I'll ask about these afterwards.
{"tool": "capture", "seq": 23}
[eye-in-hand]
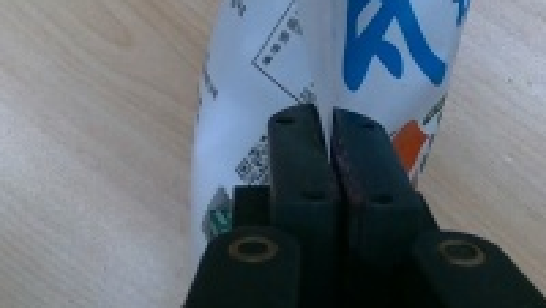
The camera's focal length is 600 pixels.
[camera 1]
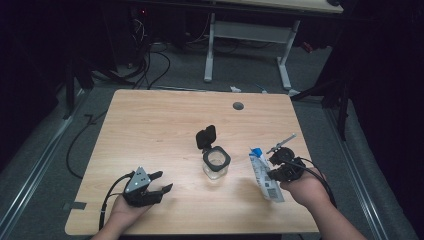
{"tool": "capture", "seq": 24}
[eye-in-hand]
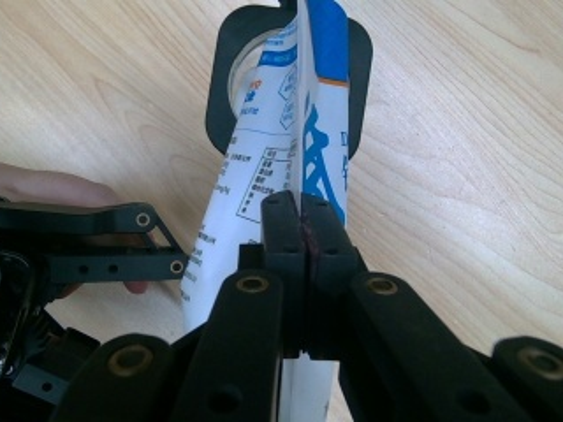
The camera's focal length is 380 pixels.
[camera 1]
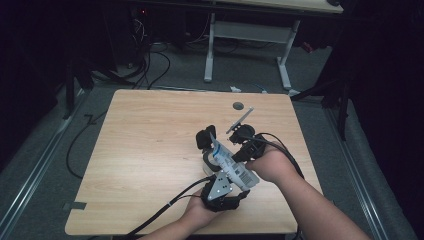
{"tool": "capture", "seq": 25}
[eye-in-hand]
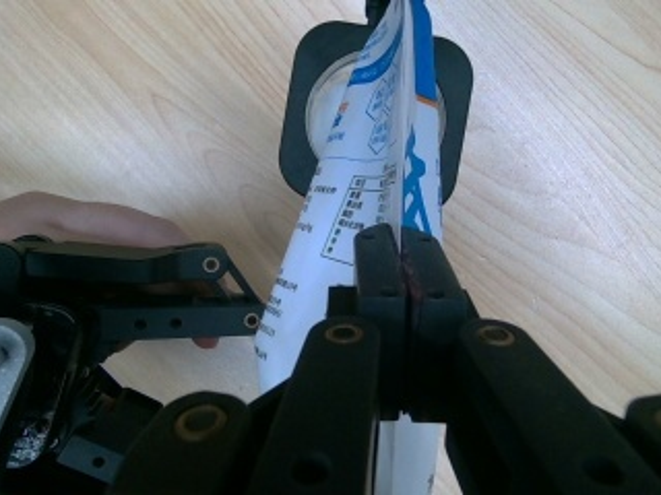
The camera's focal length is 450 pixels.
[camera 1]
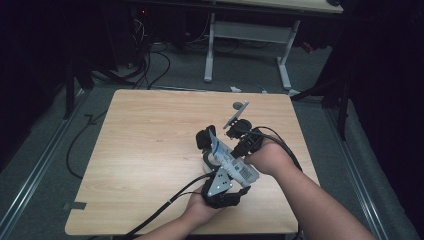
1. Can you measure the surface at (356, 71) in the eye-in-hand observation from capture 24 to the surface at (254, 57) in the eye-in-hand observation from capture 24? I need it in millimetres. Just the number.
49
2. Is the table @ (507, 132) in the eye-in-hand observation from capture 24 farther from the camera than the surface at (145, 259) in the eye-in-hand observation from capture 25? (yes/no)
yes
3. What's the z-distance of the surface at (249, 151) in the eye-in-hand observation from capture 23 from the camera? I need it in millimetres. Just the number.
140
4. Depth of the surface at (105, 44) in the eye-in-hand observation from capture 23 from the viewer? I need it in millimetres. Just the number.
206
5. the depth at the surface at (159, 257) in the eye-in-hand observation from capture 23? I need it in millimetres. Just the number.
208
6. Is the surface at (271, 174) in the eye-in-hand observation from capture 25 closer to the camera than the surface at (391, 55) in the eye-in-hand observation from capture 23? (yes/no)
no
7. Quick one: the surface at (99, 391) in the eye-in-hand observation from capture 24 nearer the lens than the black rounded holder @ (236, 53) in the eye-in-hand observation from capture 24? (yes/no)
yes
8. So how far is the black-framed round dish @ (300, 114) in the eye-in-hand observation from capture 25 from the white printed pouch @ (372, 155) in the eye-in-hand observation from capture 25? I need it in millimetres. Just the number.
50
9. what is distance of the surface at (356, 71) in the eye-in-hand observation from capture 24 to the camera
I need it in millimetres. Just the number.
179
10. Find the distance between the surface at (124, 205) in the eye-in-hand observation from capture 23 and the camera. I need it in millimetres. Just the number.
208
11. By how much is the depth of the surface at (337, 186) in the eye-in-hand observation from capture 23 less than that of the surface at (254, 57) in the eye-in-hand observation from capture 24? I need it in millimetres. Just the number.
96
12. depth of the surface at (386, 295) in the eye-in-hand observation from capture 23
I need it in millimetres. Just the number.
81
